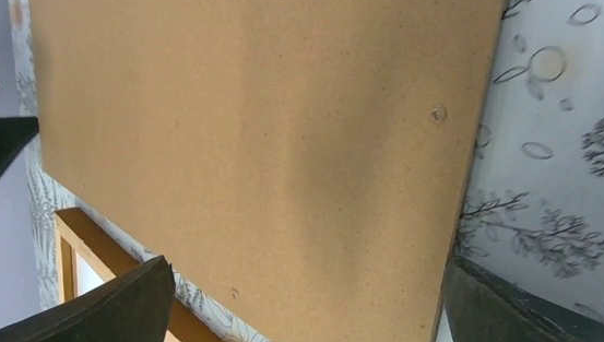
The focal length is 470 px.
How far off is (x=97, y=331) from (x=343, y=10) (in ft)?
0.41

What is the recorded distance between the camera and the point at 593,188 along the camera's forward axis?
4.66 inches

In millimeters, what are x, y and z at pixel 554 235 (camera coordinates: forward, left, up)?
(126, -69, -18)

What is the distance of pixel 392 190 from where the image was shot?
0.527 ft

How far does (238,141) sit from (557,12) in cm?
13.8

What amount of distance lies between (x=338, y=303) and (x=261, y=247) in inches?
1.91

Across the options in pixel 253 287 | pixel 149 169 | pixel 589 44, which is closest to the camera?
pixel 589 44

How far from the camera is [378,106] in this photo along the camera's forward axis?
161 millimetres

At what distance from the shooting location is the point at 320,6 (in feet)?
0.57

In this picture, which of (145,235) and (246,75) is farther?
(145,235)

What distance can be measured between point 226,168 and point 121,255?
0.15 metres

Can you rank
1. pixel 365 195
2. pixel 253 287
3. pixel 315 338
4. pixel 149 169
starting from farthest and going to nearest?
pixel 149 169, pixel 253 287, pixel 315 338, pixel 365 195

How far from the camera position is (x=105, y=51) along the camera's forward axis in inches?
12.19

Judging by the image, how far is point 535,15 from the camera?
4.90 inches

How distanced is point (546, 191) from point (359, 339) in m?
0.09

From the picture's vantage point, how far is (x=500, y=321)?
10.0cm

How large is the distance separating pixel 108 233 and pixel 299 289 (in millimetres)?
210

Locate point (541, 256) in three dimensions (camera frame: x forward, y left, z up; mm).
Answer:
(129, -67, -24)

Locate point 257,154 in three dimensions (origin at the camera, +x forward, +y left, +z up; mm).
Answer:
(210, 20, 7)

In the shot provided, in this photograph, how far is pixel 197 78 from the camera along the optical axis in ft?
0.78

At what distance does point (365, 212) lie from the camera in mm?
170

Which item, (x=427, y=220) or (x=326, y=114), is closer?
(x=427, y=220)
